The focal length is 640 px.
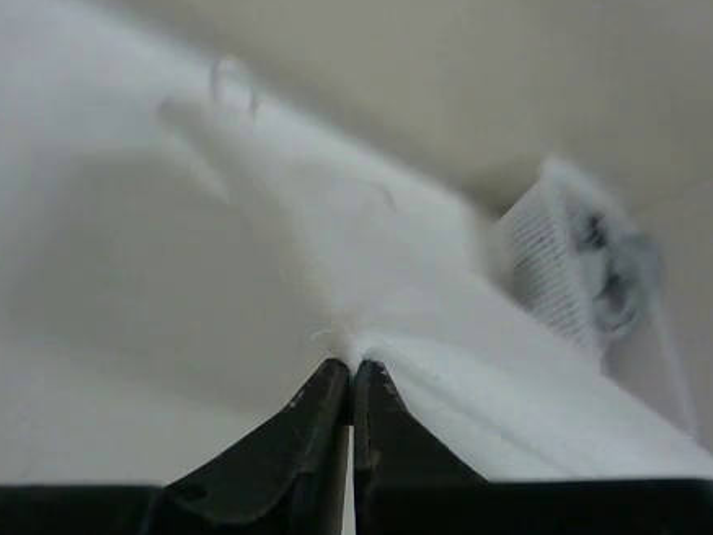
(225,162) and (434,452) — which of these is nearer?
(434,452)

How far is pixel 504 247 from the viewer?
0.819m

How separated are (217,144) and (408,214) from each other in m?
0.246

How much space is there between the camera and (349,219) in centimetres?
61.5

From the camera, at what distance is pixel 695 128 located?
0.768 metres

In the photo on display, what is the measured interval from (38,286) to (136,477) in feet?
0.428

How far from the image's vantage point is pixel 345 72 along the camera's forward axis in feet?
2.093

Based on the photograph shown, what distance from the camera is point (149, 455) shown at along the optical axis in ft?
1.285

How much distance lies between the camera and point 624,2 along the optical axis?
0.588m

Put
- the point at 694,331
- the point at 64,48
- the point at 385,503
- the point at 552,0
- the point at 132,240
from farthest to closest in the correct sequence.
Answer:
the point at 694,331 → the point at 552,0 → the point at 64,48 → the point at 132,240 → the point at 385,503

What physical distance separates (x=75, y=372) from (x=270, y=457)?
0.336 meters

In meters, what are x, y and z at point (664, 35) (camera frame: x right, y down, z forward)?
(0.304, -0.228, 0.628)

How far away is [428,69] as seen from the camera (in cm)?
64.4

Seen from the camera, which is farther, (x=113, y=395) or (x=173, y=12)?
(x=173, y=12)

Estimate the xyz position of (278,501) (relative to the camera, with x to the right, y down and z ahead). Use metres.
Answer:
(-0.008, 0.025, 0.066)

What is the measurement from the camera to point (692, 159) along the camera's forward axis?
32.52 inches

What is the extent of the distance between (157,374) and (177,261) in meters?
0.089

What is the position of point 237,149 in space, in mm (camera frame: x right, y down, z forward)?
(-100, -99, 545)

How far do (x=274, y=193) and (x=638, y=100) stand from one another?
17.17 inches

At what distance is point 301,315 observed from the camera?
1.736 ft

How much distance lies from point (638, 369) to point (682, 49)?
422 mm

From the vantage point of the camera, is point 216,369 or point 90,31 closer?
point 216,369

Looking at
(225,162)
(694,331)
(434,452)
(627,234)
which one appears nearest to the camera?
(434,452)
